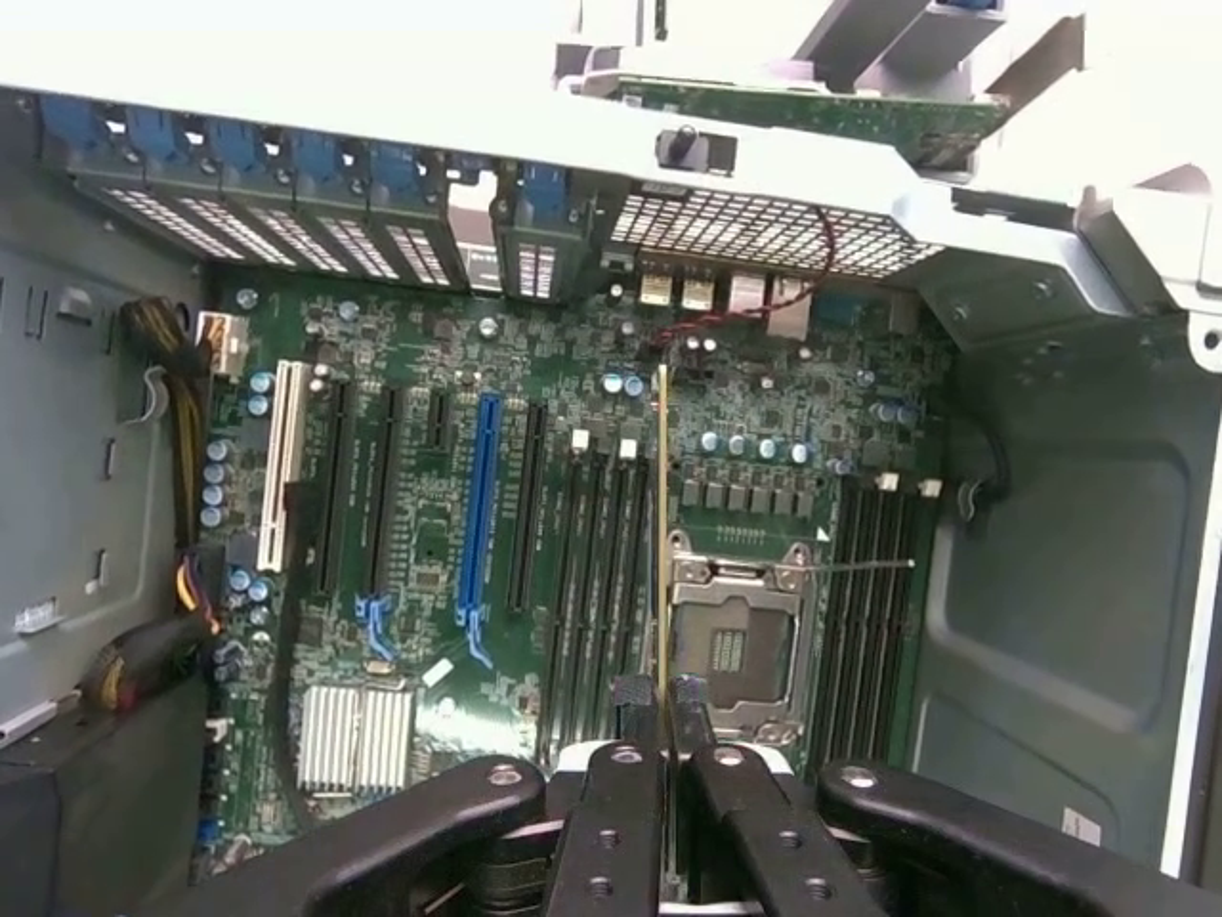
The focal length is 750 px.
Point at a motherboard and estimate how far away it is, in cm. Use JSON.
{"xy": [447, 476], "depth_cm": 32.3}
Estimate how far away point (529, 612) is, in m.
0.329
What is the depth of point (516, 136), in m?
0.173
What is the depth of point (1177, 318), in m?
0.201
